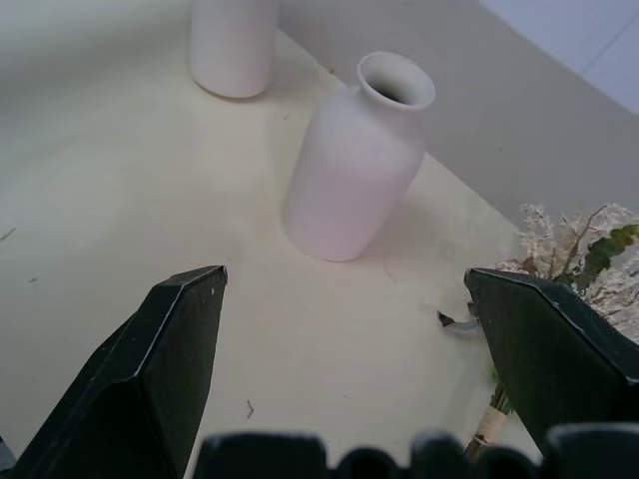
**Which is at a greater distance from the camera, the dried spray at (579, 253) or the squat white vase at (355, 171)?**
dried spray

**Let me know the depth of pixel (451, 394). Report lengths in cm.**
28.4

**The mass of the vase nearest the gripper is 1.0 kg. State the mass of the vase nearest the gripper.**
The vase nearest the gripper has a mass of 1.0 kg.

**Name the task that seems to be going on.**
Possibly arranging dried flowers in a vase.

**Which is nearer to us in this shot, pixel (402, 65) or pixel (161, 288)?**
pixel (161, 288)

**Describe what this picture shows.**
An open black gripper faces a pale tabletop with two white vases and a bunch of dried flowers with a wrapped stem.

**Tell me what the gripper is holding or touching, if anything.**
The gripper isn't holding anything; its jaws are open.

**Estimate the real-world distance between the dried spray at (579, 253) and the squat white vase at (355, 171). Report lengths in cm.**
19.4

